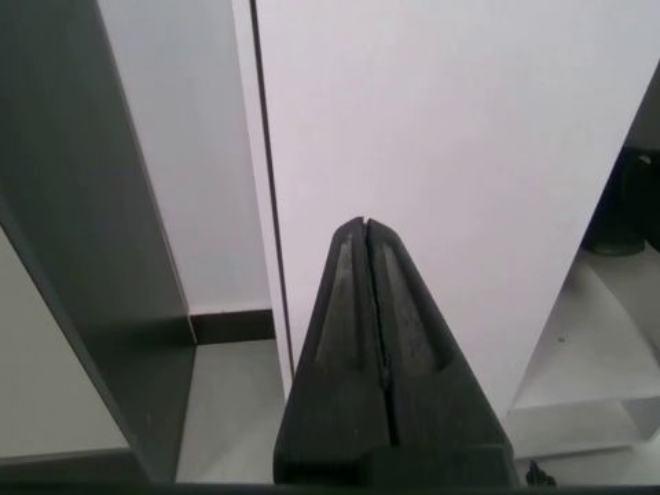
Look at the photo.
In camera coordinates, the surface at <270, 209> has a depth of 30.2 cm.
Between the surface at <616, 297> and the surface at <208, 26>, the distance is 65.2 cm.
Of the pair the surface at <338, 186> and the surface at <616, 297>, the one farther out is the surface at <616, 297>.
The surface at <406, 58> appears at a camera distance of 25.1 cm.
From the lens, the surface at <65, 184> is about 37.1 cm away.
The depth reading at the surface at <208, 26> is 47.8 cm.
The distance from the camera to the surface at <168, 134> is 54.5 cm.
